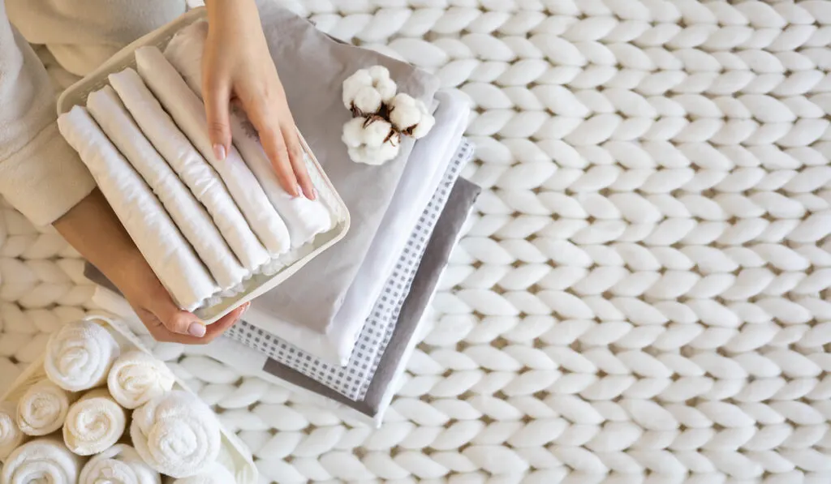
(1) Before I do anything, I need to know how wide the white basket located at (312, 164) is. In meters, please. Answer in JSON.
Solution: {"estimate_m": 0.178}
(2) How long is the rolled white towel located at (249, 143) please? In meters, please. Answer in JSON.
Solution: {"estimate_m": 0.209}
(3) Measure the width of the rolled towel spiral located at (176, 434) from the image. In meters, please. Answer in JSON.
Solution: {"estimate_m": 0.089}
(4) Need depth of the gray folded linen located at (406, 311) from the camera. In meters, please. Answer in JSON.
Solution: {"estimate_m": 1.033}
